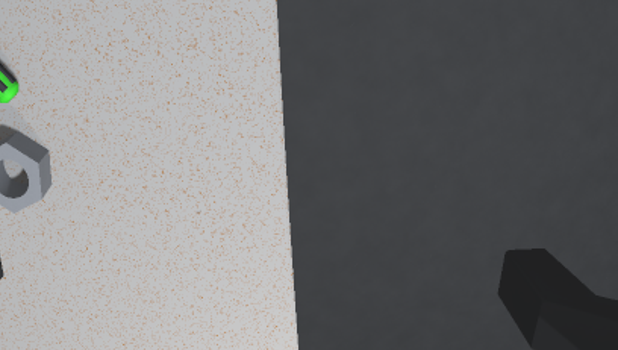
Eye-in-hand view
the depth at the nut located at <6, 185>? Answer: It's roughly 29.8 centimeters from the lens.
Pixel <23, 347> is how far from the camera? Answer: That's 35.9 centimeters.
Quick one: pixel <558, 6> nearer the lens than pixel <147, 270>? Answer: no
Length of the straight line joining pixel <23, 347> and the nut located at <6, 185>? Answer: About 13.8 centimeters, straight-line.
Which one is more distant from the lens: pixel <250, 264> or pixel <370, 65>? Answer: It's pixel <370, 65>.
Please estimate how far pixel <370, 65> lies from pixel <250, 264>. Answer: It's about 85.5 centimeters.
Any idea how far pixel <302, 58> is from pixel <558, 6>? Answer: It comes to 59.8 centimeters.
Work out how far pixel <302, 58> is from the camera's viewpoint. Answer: Around 111.5 centimeters.
